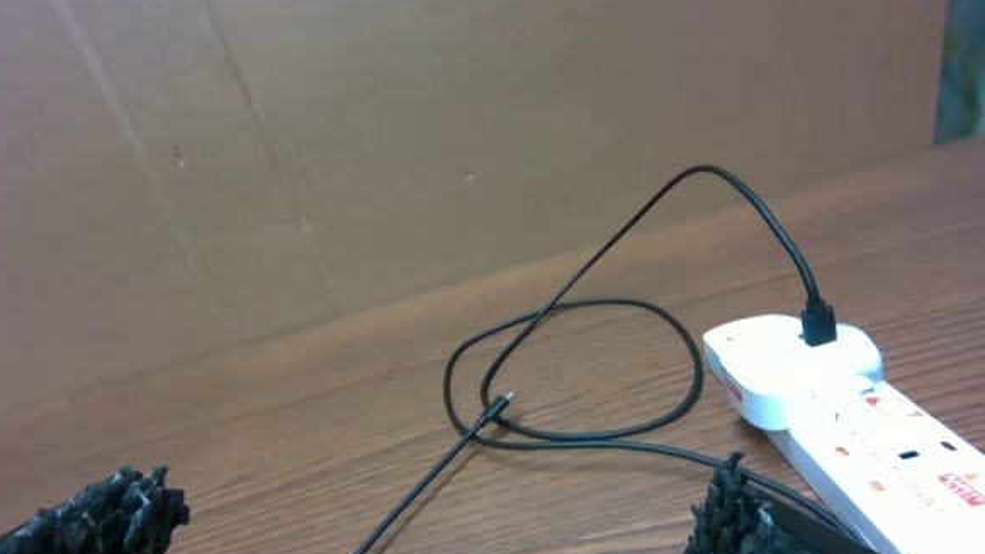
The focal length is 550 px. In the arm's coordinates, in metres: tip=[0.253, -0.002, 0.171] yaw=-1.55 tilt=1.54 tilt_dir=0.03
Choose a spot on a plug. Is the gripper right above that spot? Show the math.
Plug: at (817, 316)
Spot straight below the gripper: below the image
Gap right in the image ≈ 0.164 m
Gap up in the image ≈ 0.172 m
Image right, in the arm's axes = (cos(yaw), sin(yaw)) = (cos(-1.55), sin(-1.55)) = (0.021, -1.000)
Image up, in the arm's axes = (-sin(yaw), cos(yaw)) = (1.000, 0.021)
Move = gap right × image right + gap up × image up = 0.164 × (0.021, -1.000) + 0.172 × (1.000, 0.021) = (0.175, -0.160) m
New position = tip + move = (0.253, -0.002) + (0.175, -0.160) = (0.428, -0.162) m
Length of the move = √(0.175² + (-0.160)²) = 0.237 m
Lined up (within 0.02 m)? 0.237 ≥ 0.02, so no
